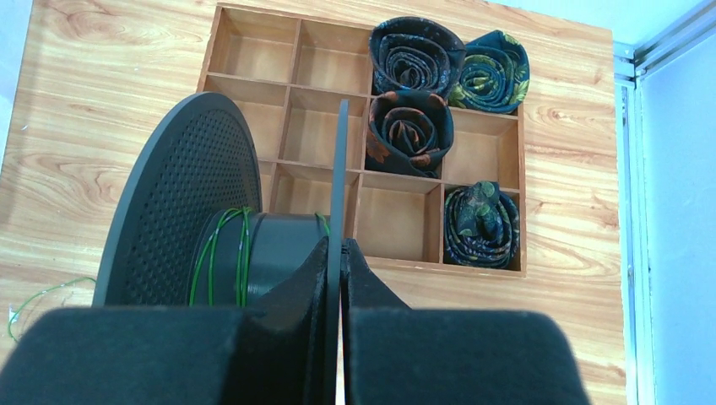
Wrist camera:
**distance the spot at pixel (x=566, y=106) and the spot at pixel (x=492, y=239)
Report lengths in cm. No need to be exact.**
24 cm

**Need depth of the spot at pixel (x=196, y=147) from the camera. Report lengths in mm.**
150 mm

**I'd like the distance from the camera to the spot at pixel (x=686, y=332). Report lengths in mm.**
421 mm

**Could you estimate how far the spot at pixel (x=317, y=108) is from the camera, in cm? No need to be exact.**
41 cm

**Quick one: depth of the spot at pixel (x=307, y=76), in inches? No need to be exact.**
17 in

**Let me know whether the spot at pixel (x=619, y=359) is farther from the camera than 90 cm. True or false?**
false

